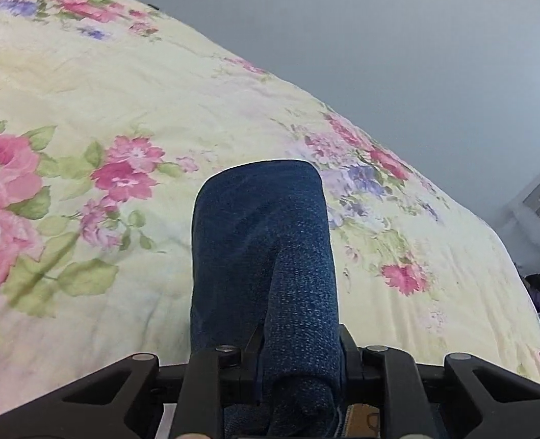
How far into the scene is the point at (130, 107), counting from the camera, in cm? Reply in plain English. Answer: Seen from the camera, the point at (130, 107) lies at a depth of 53.6 cm.
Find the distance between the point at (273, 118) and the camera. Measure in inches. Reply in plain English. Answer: The depth of the point at (273, 118) is 30.8 in.
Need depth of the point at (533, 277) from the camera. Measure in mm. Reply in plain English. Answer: The z-distance from the camera to the point at (533, 277) is 2238 mm.
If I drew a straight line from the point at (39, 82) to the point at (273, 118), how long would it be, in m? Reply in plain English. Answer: The segment joining the point at (39, 82) and the point at (273, 118) has a length of 0.473 m.
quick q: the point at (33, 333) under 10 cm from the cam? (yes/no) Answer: no
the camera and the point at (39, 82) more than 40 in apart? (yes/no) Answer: no
